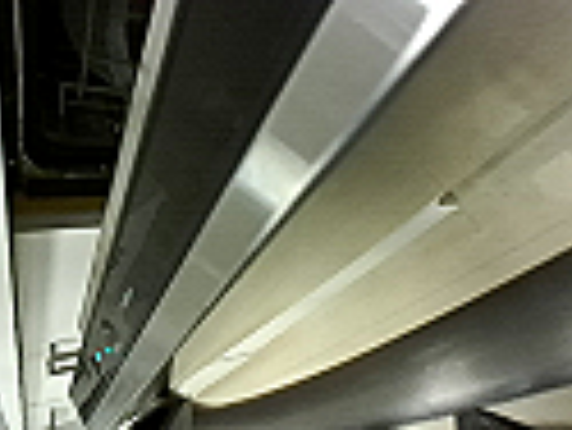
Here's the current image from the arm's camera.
Prompt: depth of the spot at pixel column 194, row 48
[A] 105 mm [B] 281 mm [C] 64 mm [D] 172 mm
Response: D

Prompt: How far away from the viewer does the spot at pixel column 258, row 102 sit?
[A] 42 mm [B] 166 mm [C] 332 mm [D] 83 mm
Response: B

Prompt: Need depth of the spot at pixel column 382, row 43 from the camera.
[A] 85 mm [B] 129 mm
Response: B

Prompt: Please compute the straight-line distance between the spot at pixel column 363, row 25 and the spot at pixel column 194, row 48.
[A] 77 mm [B] 18 mm [C] 37 mm
Response: A

Prompt: What distance is the spot at pixel column 199, row 107 from the camera at?
[A] 89 mm [B] 192 mm
Response: B

